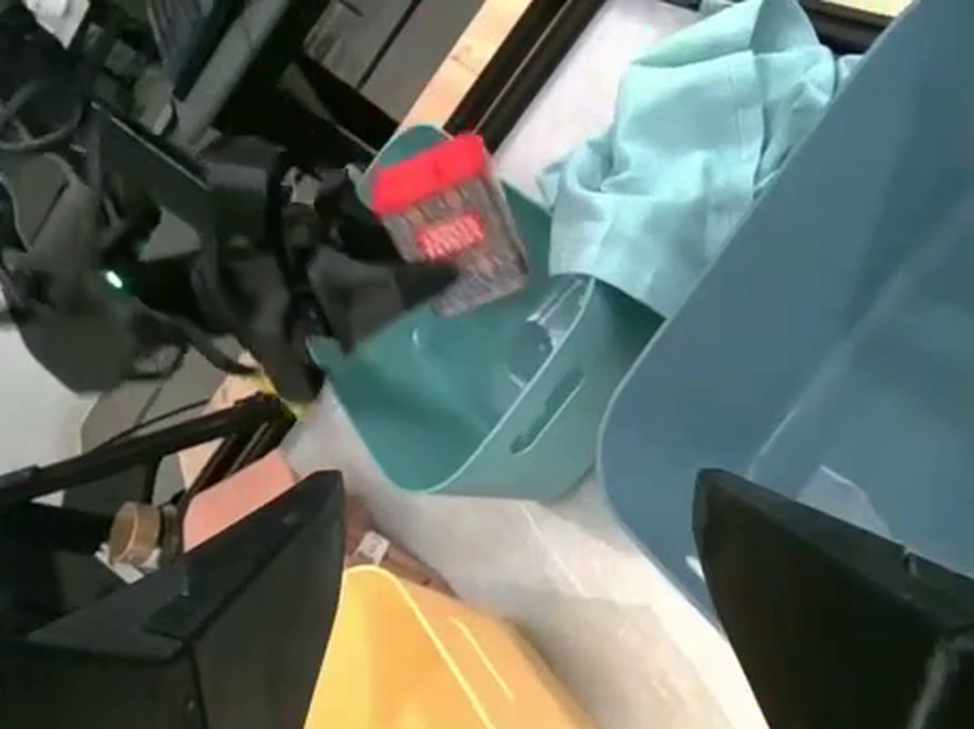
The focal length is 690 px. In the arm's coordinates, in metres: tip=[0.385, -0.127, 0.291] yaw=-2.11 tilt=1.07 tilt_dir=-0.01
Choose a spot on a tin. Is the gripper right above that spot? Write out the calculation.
Tin: pixel (450, 211)
Spot straight below the gripper: (942, 661)
Gap right in the image ≈ -0.127 m
Gap up in the image ≈ 0.216 m
Image right, in the arm's axes = (cos(yaw), sin(yaw)) = (cos(-2.11), sin(-2.11)) = (-0.513, -0.858)
Image up, in the arm's axes = (-sin(yaw), cos(yaw)) = (0.858, -0.513)
Move = gap right · image right + gap up · image up = -0.127 · (-0.513, -0.858) + 0.216 · (0.858, -0.513) = (0.250, -0.002) m
New position = tip + move = (0.385, -0.127) + (0.250, -0.002) = (0.635, -0.129) m
Distance to move = √(0.250² + (-0.002)²) = 0.250 m
Lined up (within 0.02 m)? 0.250 ≥ 0.02, so no
